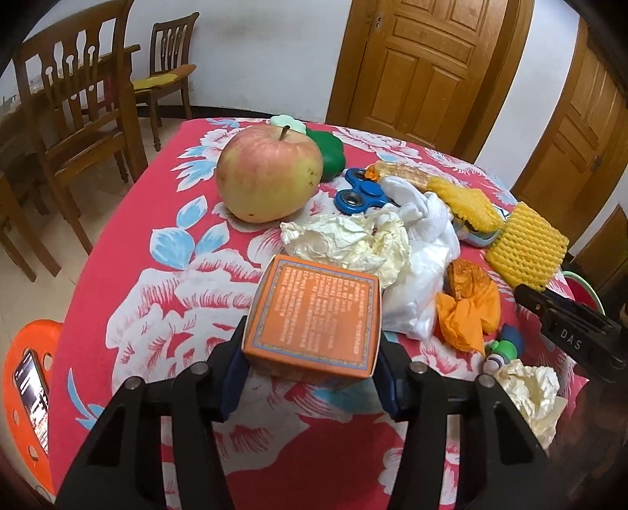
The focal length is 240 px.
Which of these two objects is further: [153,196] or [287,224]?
[153,196]

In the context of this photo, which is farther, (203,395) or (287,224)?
(287,224)

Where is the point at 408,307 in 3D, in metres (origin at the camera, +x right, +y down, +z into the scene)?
(0.050, 0.025, 0.116)

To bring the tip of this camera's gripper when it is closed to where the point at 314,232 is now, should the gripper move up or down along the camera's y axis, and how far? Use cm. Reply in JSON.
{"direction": "up", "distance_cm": 4.8}

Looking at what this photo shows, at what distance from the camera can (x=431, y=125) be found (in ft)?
4.289

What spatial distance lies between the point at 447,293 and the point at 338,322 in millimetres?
111

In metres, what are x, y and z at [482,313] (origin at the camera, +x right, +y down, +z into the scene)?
(0.117, 0.037, 0.131)

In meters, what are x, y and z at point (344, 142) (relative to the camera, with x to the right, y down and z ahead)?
(0.044, -0.154, 0.289)

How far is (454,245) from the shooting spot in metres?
0.157

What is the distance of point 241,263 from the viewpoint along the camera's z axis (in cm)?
15.0

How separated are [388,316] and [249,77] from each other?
1703 millimetres

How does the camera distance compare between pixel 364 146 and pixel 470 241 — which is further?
pixel 364 146

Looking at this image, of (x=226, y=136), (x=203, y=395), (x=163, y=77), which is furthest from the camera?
(x=163, y=77)

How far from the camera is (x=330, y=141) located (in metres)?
0.225

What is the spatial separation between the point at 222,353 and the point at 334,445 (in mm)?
73

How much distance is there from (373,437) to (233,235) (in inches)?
6.03

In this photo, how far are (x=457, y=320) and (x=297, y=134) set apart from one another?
0.160 metres

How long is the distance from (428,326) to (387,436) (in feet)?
0.213

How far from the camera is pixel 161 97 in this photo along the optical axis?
3.237 feet

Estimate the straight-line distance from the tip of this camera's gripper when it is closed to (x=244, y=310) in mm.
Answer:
38

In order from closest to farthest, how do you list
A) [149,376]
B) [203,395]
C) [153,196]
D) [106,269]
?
[203,395] < [149,376] < [106,269] < [153,196]

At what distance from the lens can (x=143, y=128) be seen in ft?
4.652

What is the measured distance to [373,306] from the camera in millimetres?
91

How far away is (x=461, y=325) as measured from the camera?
0.394 ft

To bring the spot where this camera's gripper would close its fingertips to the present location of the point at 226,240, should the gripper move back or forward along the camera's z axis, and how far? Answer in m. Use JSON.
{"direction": "forward", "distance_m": 0.029}

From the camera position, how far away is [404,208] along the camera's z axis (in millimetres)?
137

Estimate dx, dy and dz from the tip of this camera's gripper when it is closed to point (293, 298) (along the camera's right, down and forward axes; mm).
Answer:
(-6, -20, -40)
